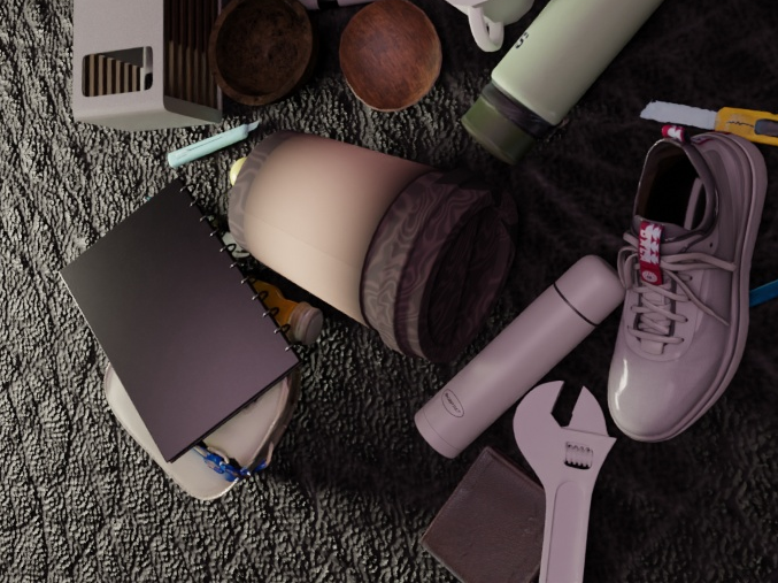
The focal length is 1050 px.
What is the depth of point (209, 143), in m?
1.135
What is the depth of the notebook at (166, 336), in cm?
103.0
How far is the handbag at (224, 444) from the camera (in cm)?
104.9
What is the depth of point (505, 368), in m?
0.913
